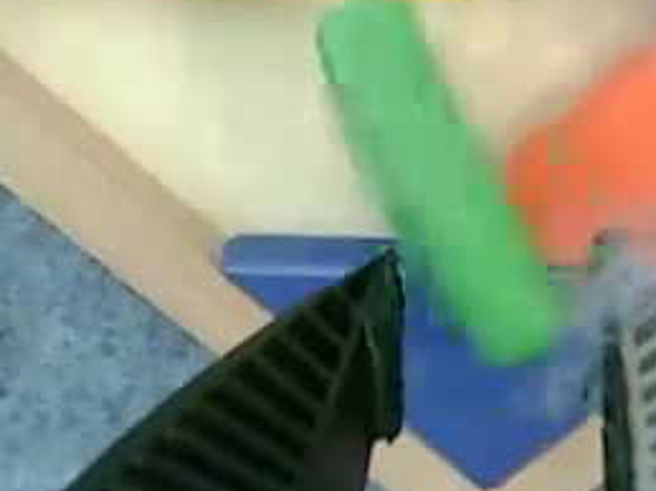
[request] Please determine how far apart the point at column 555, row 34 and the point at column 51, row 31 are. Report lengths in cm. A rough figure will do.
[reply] It's about 6 cm.
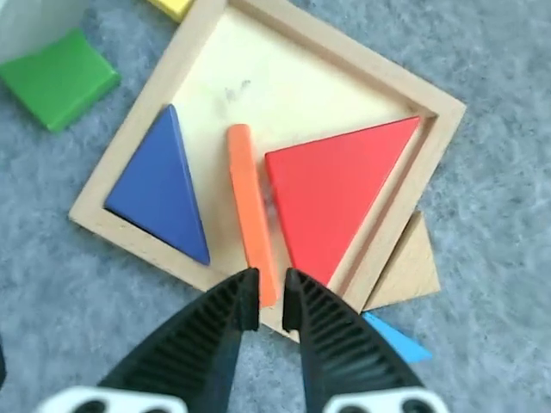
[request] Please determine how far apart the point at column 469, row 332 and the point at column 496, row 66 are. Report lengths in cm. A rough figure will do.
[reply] It's about 12 cm.
